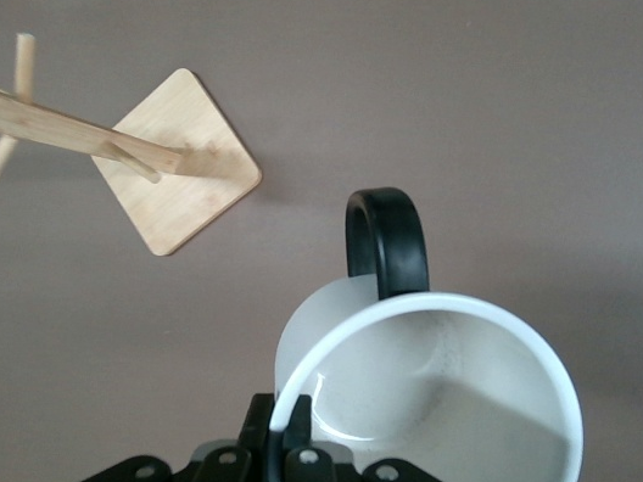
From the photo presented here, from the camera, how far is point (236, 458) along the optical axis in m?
0.115

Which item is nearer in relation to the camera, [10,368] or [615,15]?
[615,15]

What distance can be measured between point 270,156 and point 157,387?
1.010 feet

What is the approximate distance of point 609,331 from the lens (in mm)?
455

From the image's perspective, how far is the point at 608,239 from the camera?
45.5cm

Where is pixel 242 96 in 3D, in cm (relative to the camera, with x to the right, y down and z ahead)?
(-8.8, -16.1, 53.2)

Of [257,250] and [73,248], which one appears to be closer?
[257,250]

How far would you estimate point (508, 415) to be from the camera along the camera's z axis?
16.7cm

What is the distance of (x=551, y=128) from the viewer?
465 mm

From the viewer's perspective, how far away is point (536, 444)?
154 mm

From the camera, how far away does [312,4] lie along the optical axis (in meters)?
0.514

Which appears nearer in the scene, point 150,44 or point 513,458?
point 513,458

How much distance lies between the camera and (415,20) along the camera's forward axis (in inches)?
19.33

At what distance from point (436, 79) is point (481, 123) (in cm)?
6.4

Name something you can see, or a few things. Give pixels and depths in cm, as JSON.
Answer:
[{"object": "rack", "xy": [179, 168], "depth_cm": 53.9}, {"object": "handle", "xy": [390, 240], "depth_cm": 14.0}]

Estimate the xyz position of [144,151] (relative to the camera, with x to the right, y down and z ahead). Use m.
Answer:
(-0.174, -0.087, 0.460)

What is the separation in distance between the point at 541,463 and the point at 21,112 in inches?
14.47

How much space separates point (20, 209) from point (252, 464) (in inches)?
24.36
